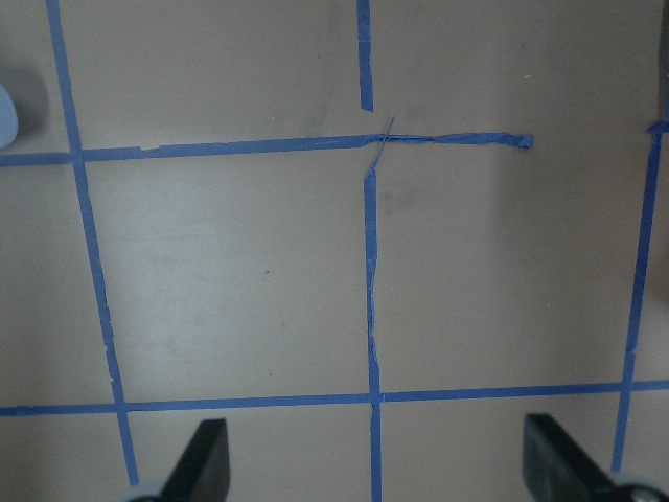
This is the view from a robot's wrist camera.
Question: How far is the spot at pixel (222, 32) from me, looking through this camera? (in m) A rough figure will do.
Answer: Approximately 0.38 m

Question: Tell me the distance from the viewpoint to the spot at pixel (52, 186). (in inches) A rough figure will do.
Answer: Approximately 16 in

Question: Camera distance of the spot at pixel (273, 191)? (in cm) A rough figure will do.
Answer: Approximately 41 cm

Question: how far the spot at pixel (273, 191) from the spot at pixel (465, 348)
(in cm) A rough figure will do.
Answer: Approximately 23 cm

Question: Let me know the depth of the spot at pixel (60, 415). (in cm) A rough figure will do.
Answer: Approximately 47 cm

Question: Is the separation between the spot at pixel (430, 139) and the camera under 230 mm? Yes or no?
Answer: No

